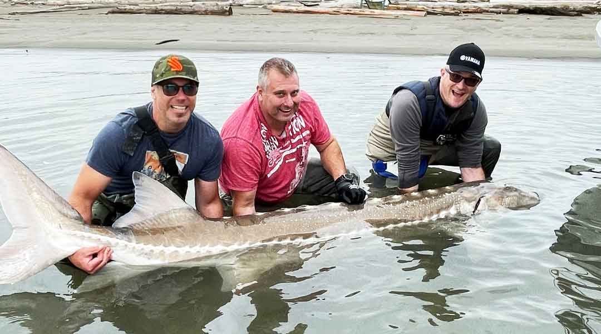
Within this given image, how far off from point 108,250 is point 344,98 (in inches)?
235

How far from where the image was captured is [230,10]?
19438 millimetres

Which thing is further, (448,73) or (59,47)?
(59,47)

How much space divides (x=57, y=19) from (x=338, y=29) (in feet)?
29.6

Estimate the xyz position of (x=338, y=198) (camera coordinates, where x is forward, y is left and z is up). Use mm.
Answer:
(5348, -321, -269)

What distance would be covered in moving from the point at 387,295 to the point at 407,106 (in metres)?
1.75

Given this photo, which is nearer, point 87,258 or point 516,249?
point 87,258

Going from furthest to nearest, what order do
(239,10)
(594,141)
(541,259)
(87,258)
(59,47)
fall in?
(239,10)
(59,47)
(594,141)
(541,259)
(87,258)

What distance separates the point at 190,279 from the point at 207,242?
0.23 meters

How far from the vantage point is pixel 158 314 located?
3305mm

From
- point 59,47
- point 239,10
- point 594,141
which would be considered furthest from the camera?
point 239,10

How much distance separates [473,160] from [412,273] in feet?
5.86

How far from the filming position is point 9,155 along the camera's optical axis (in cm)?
310

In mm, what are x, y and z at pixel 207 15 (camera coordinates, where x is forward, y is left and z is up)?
(19188, 2840, 4648)

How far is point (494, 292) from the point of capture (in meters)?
3.51

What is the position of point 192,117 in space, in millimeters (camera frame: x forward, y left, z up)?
(3986, 686, 317)

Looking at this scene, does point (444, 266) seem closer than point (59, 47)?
Yes

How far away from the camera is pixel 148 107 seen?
389 centimetres

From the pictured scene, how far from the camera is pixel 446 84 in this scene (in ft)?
15.5

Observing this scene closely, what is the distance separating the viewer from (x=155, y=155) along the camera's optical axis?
393 centimetres

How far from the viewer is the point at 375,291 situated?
140 inches

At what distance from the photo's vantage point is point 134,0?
2533 centimetres

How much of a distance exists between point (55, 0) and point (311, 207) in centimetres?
2382
